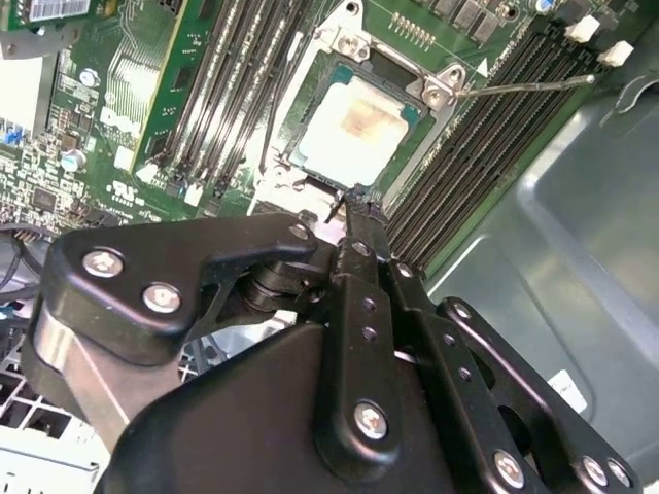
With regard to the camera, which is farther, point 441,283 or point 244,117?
point 441,283

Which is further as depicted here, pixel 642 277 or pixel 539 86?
pixel 539 86

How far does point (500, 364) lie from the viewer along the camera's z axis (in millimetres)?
103

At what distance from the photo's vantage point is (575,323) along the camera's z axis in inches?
6.16

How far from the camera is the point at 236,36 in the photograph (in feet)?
0.582

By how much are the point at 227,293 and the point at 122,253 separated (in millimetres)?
32

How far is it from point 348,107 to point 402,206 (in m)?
0.064

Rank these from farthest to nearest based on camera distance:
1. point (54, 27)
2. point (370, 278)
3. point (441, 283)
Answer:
point (441, 283) → point (54, 27) → point (370, 278)

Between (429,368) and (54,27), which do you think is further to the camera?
(54,27)

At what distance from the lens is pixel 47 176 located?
8.49 inches

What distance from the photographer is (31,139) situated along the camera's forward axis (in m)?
0.204

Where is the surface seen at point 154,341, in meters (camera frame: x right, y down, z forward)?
(-0.027, 0.015, 0.065)

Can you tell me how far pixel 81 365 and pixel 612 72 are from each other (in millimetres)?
233

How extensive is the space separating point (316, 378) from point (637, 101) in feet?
0.627

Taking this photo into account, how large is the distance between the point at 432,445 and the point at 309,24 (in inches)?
6.67

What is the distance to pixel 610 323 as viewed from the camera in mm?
144

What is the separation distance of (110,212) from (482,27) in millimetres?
210

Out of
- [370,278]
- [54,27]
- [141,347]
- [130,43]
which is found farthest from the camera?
[130,43]

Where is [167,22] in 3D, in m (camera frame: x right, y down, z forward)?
(-0.070, -0.097, 0.176)

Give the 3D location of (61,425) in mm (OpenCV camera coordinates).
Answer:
(-151, 102, 228)

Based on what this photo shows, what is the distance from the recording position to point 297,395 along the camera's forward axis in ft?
0.223

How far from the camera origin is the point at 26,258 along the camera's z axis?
24.1 cm

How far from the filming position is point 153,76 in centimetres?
18.8
